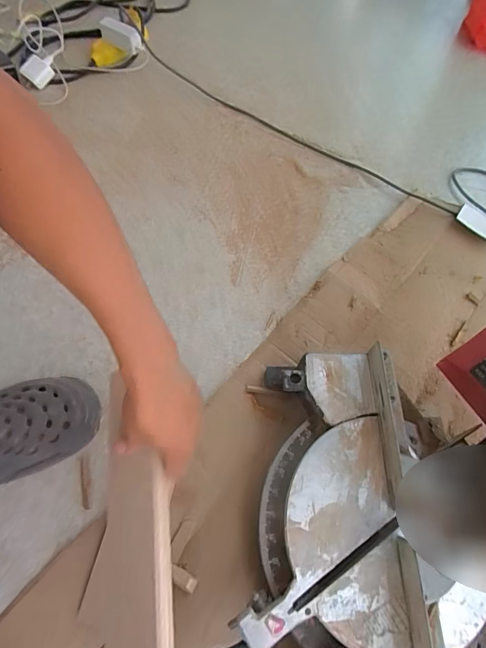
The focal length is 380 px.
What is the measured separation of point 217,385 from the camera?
61.3 centimetres

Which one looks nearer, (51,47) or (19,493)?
(19,493)

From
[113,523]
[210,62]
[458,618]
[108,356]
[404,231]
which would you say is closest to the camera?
[458,618]

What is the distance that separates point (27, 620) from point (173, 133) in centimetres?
89.4

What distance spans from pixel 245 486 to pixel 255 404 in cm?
11.7

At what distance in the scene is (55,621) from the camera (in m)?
0.47

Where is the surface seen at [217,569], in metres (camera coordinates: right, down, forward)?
(-0.030, 0.311, 0.495)

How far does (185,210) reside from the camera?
782mm

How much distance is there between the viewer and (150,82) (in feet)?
3.19

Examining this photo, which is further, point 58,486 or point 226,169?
point 226,169

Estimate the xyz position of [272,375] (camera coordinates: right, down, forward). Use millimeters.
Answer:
(49, 81, 602)

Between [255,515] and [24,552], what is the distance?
0.964 ft

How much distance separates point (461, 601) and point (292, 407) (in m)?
0.30

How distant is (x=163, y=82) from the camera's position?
3.185ft

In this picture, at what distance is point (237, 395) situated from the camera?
0.60 m

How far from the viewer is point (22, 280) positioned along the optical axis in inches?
27.09

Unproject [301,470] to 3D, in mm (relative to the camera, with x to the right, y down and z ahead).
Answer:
(76, 182, 474)

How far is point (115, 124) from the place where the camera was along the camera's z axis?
2.920ft

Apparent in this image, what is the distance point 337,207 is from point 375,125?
32.3 cm

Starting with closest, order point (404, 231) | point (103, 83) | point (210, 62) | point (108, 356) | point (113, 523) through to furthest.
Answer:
point (113, 523) < point (108, 356) < point (404, 231) < point (103, 83) < point (210, 62)

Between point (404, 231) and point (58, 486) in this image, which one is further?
point (404, 231)

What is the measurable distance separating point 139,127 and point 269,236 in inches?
16.78

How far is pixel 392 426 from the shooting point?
0.47 meters
